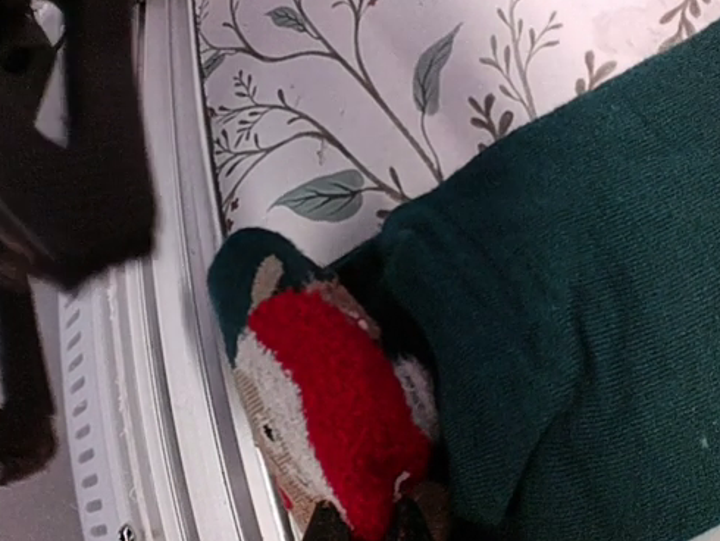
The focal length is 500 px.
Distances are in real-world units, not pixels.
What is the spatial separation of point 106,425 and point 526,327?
17.0 centimetres

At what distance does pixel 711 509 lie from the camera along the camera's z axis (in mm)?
64

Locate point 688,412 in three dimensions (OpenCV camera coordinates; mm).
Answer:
(56, 24, 70)

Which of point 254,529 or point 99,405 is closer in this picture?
point 254,529

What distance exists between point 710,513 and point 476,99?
0.103 metres

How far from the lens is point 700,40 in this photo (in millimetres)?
80

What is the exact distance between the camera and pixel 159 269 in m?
0.178

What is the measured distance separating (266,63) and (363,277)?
0.099m

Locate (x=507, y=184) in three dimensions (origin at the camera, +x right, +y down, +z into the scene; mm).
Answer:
(30, -18, 99)

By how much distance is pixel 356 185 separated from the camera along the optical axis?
0.132 meters

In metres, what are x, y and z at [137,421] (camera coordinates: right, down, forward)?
(-0.082, 0.056, 0.167)

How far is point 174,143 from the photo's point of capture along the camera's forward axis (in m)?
0.192

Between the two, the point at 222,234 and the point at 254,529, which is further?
the point at 222,234

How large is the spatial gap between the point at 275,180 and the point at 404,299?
69mm

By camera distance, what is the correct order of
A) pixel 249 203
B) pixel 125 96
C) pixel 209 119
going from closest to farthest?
pixel 125 96 → pixel 249 203 → pixel 209 119

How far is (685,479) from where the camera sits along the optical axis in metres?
0.067

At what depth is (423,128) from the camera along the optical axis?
0.123m

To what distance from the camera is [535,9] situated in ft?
0.363

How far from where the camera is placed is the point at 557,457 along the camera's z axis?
8.0 cm

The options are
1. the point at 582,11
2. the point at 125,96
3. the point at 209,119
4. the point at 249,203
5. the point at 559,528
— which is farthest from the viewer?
the point at 209,119

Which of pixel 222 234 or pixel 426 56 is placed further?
pixel 222 234

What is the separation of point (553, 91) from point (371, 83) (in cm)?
5.4

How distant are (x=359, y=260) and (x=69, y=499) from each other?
189 millimetres
